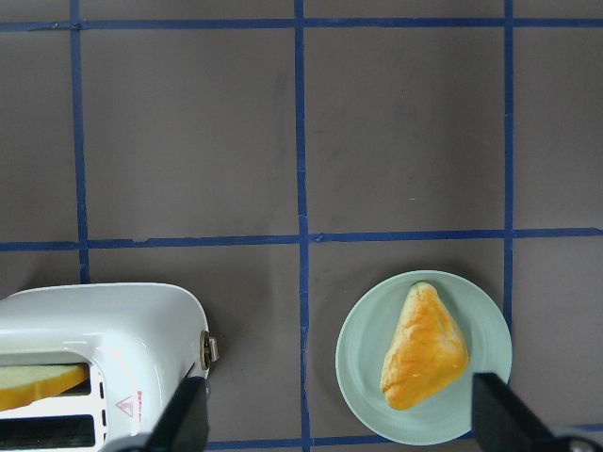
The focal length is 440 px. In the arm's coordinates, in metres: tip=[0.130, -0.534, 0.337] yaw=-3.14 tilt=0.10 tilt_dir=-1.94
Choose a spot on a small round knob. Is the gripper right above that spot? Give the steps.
Small round knob: at (209, 347)
Where the gripper would land: (305, 275)
Error right in the picture: about -0.101 m
Error up in the picture: about -0.068 m
Picture right, in the arm's axes = (cos(yaw), sin(yaw)) = (cos(-3.14), sin(-3.14)) = (-1.000, -0.002)
Picture up, in the arm's axes = (-sin(yaw), cos(yaw)) = (0.002, -1.000)
Move = error right * picture right + error up * picture up = -0.101 * (-1.000, -0.002) + (-0.068) * (0.002, -1.000) = (0.101, 0.068) m
Goal = tip + move = (0.130, -0.534) + (0.101, 0.068) = (0.231, -0.466) m
Distance to move = sqrt(0.101^2 + 0.068^2) = 0.122 m
Lined up (within 0.02 m)? 0.122 >= 0.02, so no
